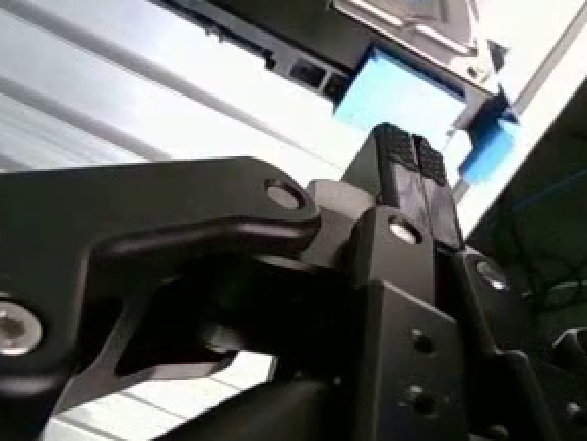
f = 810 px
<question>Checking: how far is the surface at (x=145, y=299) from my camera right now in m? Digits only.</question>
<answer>0.100</answer>
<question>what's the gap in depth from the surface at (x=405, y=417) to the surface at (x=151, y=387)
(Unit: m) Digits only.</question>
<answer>0.400</answer>
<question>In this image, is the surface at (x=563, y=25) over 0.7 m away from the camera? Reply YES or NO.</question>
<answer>NO</answer>
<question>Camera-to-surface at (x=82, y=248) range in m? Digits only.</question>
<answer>0.087</answer>
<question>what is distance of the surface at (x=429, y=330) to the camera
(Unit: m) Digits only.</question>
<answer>0.097</answer>
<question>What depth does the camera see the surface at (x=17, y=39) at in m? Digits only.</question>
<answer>0.366</answer>
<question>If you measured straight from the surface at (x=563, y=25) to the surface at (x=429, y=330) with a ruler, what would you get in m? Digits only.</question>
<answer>0.277</answer>
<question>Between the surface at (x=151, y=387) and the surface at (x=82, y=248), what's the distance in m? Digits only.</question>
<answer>0.409</answer>
